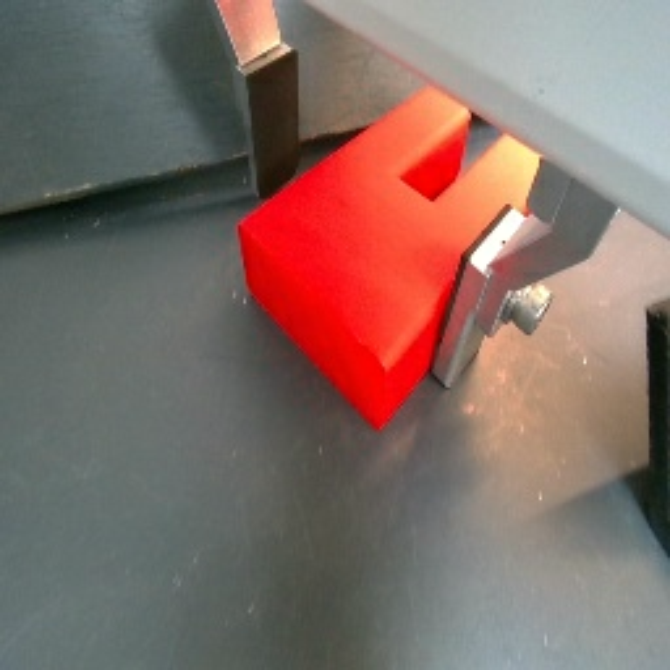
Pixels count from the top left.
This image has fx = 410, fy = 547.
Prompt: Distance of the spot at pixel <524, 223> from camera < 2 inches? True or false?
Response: False.

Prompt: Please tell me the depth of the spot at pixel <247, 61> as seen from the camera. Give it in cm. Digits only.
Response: 14.5

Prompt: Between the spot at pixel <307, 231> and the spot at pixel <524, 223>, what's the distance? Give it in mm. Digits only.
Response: 66

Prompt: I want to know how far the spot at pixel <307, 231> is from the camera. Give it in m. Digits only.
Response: 0.136

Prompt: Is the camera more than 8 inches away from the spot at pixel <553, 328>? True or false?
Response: False.

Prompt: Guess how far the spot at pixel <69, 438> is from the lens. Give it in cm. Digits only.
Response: 11.9

